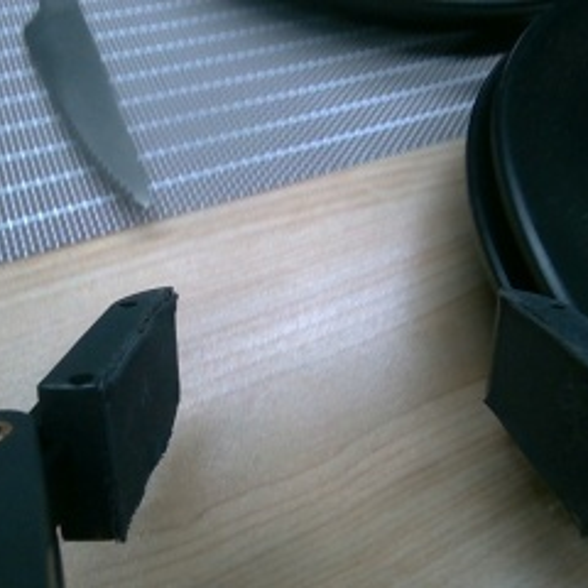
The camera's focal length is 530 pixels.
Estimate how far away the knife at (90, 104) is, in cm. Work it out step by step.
True span ≈ 1.9 cm
Endpoints: (60, 117), (116, 93)
Span in pixels = sqrt((116 - 60)^2 + (117 - 93)^2) = 61 px
Distance from the camera = focal length * true span / span in pixels = 530 * 1.9 / 61 = 16.5 cm
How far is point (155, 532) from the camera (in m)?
0.103
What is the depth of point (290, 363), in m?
0.125
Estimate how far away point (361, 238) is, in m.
0.147
